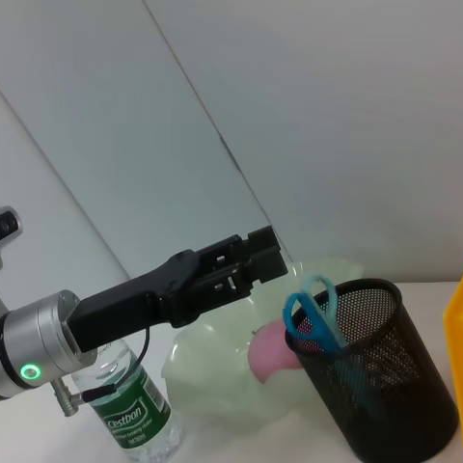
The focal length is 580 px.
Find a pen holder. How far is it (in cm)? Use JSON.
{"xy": [392, 387], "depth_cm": 37.3}
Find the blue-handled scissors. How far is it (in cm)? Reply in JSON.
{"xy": [318, 310], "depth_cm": 41.0}
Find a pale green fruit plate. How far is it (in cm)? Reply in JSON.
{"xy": [217, 363], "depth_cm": 60.8}
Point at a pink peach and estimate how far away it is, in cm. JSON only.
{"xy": [272, 352], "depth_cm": 51.3}
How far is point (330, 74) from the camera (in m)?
0.52
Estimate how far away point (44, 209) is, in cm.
99.1
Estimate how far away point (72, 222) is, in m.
1.01
